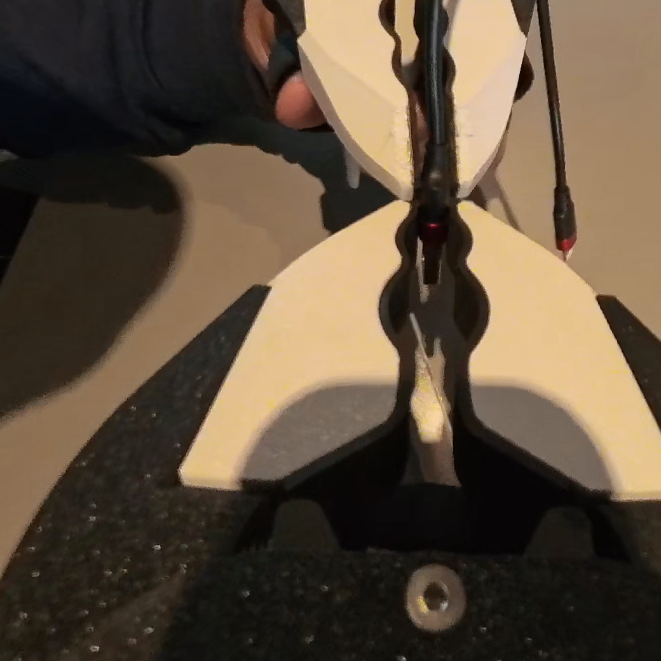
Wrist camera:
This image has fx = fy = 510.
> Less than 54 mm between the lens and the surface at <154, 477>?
no
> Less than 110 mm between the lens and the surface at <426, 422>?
no
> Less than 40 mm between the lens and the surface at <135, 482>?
no
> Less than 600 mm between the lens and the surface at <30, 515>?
yes
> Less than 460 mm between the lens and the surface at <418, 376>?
yes
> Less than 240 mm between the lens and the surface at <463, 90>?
yes
